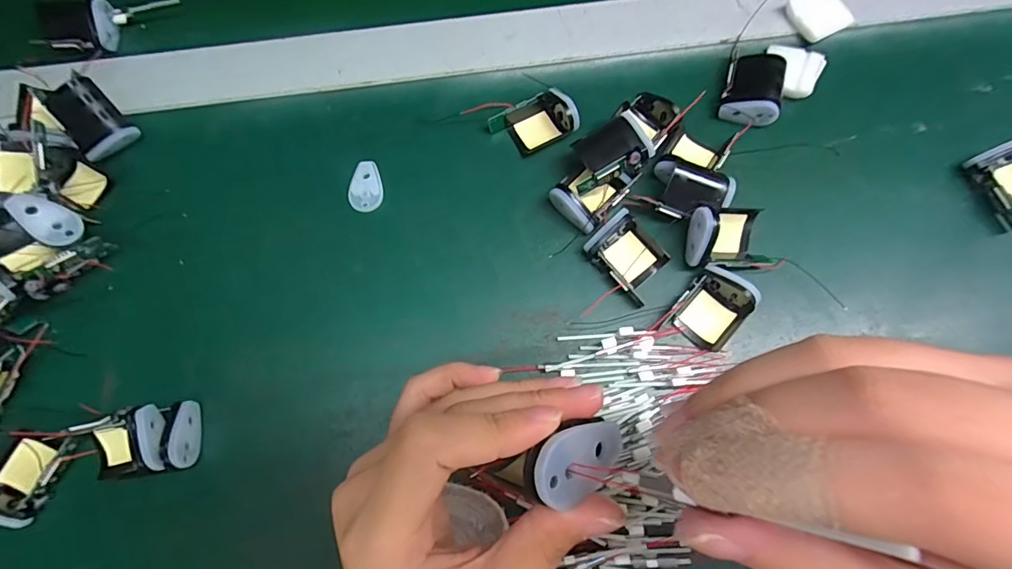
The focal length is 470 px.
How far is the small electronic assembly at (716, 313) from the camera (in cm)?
28.2
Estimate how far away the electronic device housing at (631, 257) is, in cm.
29.1
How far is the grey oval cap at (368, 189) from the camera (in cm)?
31.4
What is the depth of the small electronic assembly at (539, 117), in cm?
31.4
